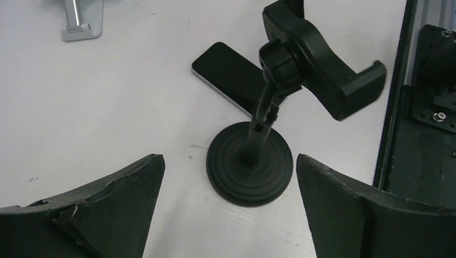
How far left or right of the fingertips is the black round phone stand at pixel 249,185 (m)? -> right by 0.023m
Advance the TCP 0.07m along its approach direction: would it remain short of the black round phone stand at pixel 249,185? -> no
